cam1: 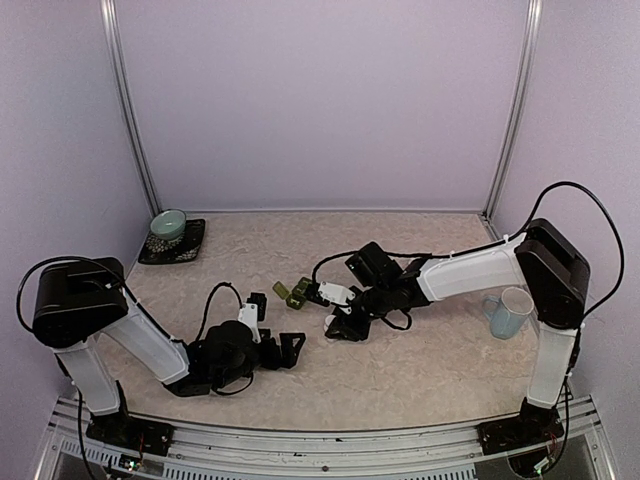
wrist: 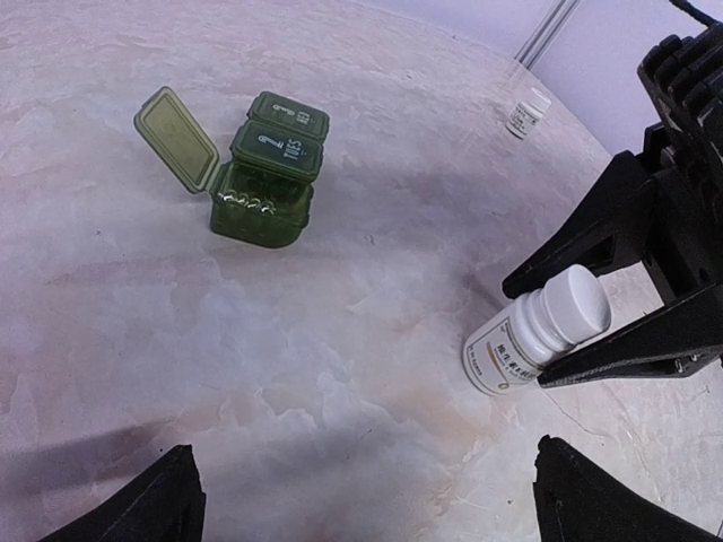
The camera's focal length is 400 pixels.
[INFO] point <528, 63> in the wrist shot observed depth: 71.1 cm
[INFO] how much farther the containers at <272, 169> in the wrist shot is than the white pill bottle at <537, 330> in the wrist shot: 2.6 cm
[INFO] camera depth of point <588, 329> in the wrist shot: 12.6 cm
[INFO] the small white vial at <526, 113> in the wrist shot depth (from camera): 35.7 cm
